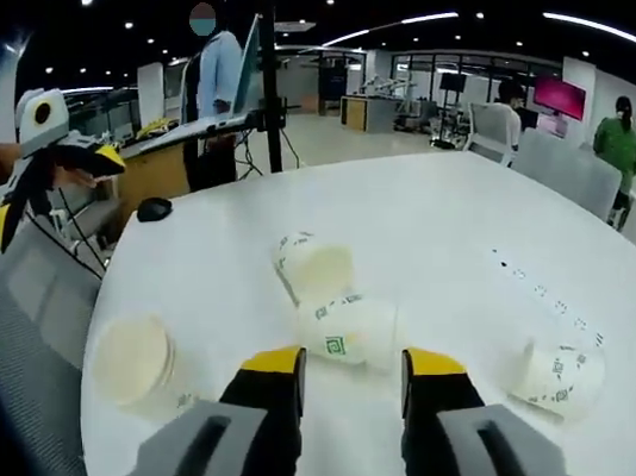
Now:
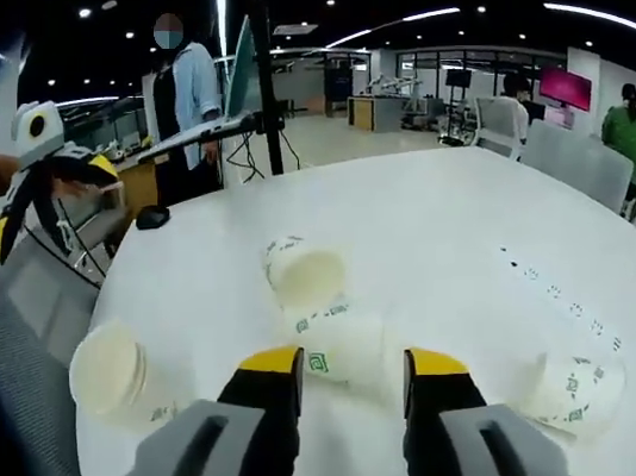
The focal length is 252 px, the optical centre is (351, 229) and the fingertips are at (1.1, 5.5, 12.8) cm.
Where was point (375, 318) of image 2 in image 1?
[389, 306]
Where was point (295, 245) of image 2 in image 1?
[308, 241]
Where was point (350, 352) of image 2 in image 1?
[366, 337]
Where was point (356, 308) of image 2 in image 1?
[370, 298]
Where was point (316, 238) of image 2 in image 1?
[323, 235]
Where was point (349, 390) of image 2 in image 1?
[367, 372]
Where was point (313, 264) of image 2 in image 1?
[326, 259]
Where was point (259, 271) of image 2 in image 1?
[268, 266]
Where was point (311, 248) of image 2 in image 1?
[323, 243]
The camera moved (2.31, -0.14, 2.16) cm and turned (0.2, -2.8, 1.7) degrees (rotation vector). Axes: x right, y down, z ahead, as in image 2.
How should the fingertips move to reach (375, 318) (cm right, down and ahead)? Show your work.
In image 1: (389, 306)
Lens distortion: small
Without the rotation = (389, 306) rotated by (-0.2, 2.8, -1.7) degrees = (404, 306)
Parallax in x = 404 - 375 = 29 px
Pixels from centre = 404 - 351 = 53 px
Depth = (focal length * move right - pixels from centre * move ahead) / parallax = (252 * 2.31 - 53 * 2.16) / 29 = (582.12 - 114.48) / 29 = 467.64 / 29 = 16.1 cm
Right of the camera ≈ 1.6 cm
Down from the camera ≈ 5.9 cm
Offset = (right, down, depth) - fingertips = (1.6, 5.9, 16.1) - (1.1, 5.5, 12.8) = (0.5, 0.4, 3.3) cm
If I closed now, would that point be between the fingertips? no
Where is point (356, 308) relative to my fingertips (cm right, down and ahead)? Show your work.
In image 1: (370, 298)
Lens distortion: small
Without the rotation = (370, 298) rotated by (-0.2, 2.8, -1.7) degrees = (385, 299)
Parallax in x = 385 - 356 = 29 px
Pixels from centre = 385 - 351 = 34 px
Depth = (focal length * move right - pixels from centre * move ahead) / parallax = (252 * 2.31 - 34 * 2.16) / 29 = (582.12 - 73.44) / 29 = 508.68 / 29 = 17.5 cm
Right of the camera ≈ 0.4 cm
Down from the camera ≈ 5.7 cm
Offset = (right, down, depth) - fingertips = (0.4, 5.7, 17.5) - (1.1, 5.5, 12.8) = (-0.7, 0.2, 4.7) cm
If I closed now, would that point be between the fingertips? no
